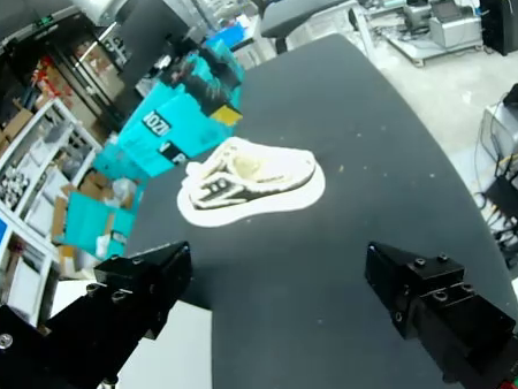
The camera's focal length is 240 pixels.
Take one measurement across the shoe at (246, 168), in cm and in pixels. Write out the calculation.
Real size: about 12.3 cm
Opposite edges: (240, 138), (256, 215)
Size in pixels = sqrt((256 - 240)^2 + (215 - 138)^2) = 79 px
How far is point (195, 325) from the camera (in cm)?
24.9
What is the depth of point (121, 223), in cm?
117.4
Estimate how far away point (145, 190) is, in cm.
61.0
